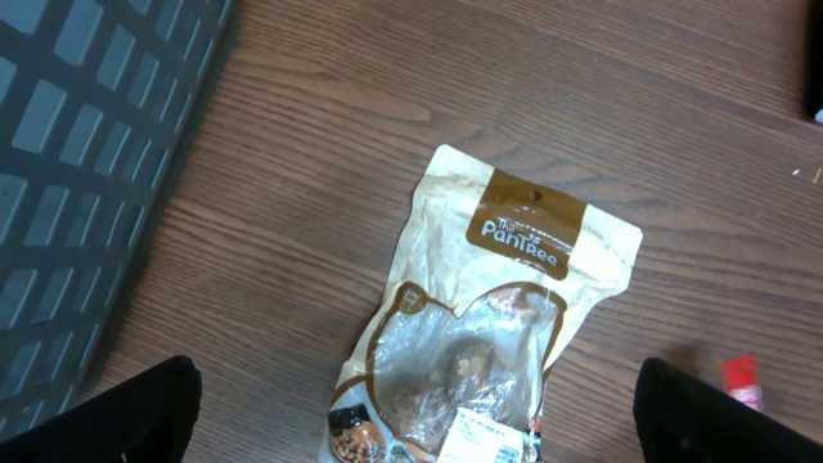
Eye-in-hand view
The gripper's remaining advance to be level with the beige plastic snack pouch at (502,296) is 15.7 centimetres.
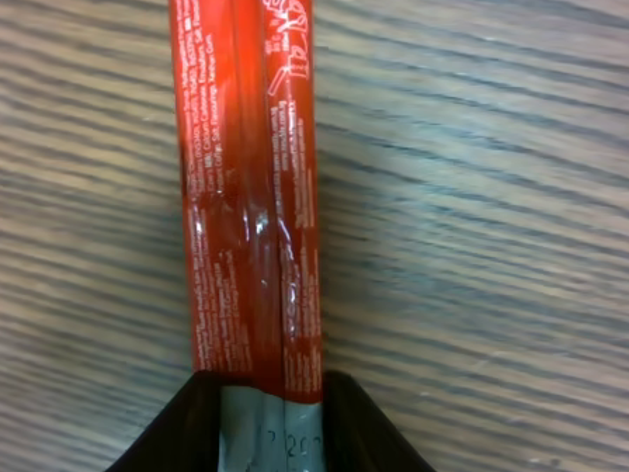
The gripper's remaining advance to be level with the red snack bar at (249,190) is 0.9 centimetres.
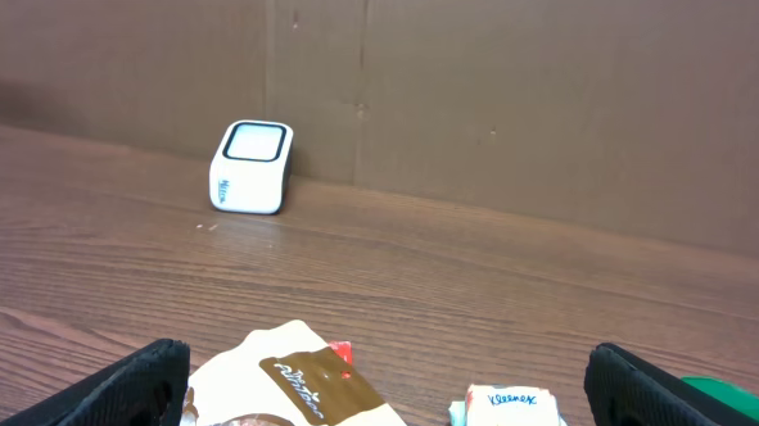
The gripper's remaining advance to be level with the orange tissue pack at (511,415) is 9.3 centimetres.
